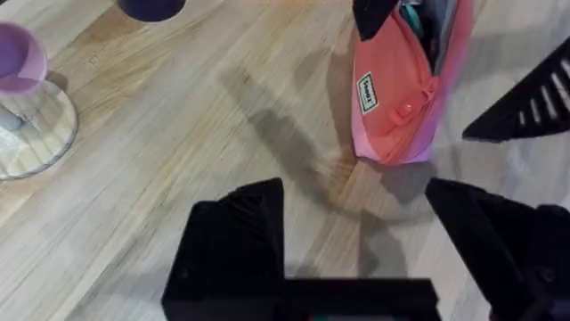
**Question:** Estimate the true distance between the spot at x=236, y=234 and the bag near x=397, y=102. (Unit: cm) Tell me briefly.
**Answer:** Somewhere around 20.5 centimeters.

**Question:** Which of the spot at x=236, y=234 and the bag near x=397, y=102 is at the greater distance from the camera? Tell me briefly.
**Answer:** The bag near x=397, y=102 is the farther one.

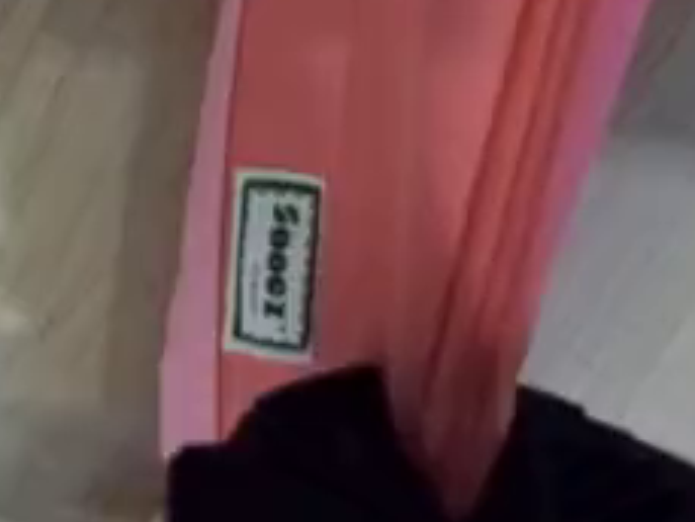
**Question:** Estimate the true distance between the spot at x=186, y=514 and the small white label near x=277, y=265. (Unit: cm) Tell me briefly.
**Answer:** Somewhere around 6.4 centimeters.

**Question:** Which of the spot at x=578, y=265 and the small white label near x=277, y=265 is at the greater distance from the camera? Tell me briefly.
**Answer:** The spot at x=578, y=265 is the farther one.

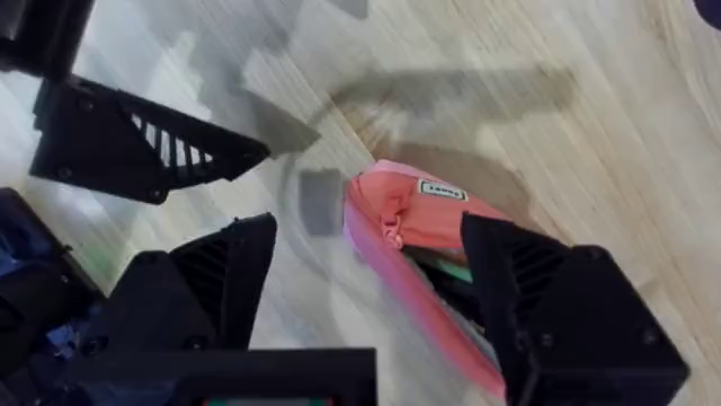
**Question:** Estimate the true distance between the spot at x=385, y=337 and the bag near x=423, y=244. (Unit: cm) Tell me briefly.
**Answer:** Somewhere around 15.9 centimeters.

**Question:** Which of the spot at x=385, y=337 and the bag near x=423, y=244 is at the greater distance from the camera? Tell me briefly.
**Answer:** The spot at x=385, y=337 is the farther one.

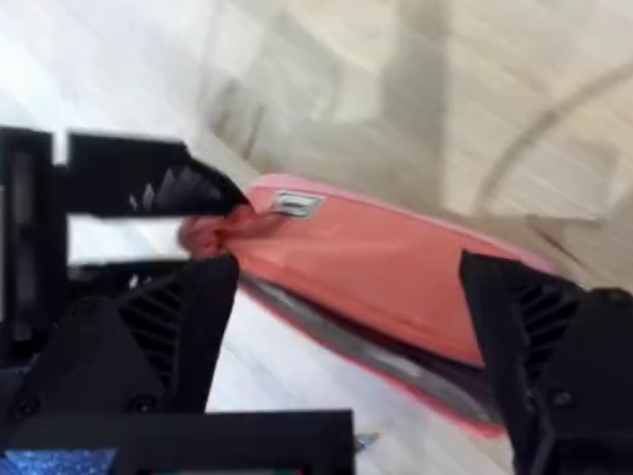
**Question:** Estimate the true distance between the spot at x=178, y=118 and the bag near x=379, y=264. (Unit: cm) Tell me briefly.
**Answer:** Somewhere around 24.8 centimeters.

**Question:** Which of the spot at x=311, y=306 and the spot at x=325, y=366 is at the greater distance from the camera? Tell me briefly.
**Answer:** The spot at x=325, y=366 is the farther one.

